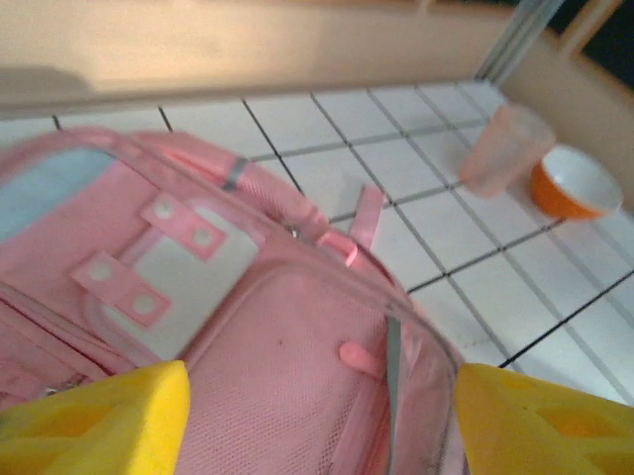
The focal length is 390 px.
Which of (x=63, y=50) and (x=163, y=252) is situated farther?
(x=63, y=50)

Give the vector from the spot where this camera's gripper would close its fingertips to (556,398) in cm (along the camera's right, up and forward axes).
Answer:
(4.4, 0.4, -2.0)

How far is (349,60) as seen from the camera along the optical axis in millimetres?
564

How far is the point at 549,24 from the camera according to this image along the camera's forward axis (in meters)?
0.67

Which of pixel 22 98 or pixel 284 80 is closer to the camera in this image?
pixel 22 98

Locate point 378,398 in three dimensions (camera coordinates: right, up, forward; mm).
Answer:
(39, -98, 240)

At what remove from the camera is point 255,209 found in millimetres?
341

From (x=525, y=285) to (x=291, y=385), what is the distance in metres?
0.32

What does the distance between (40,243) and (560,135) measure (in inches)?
30.78

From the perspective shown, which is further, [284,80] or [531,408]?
[284,80]

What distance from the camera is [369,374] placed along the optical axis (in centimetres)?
24.5

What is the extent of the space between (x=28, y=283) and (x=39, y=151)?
100 millimetres

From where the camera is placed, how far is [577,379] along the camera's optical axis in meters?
0.38

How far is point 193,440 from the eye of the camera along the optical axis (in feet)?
0.67

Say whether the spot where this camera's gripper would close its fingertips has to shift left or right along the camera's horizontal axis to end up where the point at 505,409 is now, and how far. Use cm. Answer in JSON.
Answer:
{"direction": "right", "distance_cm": 3.5}

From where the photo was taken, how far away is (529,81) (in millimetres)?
717

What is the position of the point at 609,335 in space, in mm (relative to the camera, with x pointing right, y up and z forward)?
(327, -107, 431)

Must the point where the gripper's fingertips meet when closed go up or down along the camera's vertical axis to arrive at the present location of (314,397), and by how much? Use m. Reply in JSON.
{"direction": "down", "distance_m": 0.061}

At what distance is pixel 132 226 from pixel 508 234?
1.388 ft

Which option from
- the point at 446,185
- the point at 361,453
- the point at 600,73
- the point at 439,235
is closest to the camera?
the point at 361,453

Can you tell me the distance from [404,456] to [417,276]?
19.9cm

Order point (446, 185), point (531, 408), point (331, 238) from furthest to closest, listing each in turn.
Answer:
point (446, 185), point (331, 238), point (531, 408)

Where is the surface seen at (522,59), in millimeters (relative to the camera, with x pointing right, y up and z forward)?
(383, 333, 717)

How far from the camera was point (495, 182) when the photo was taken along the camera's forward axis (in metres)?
0.49

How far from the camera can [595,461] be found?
56 millimetres

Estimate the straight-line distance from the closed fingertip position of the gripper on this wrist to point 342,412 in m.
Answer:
0.16

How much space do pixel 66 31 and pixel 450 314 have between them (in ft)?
1.47
